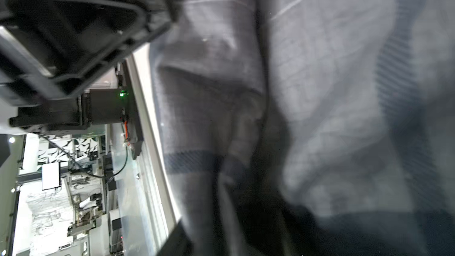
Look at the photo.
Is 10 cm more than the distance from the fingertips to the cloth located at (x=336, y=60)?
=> Yes.
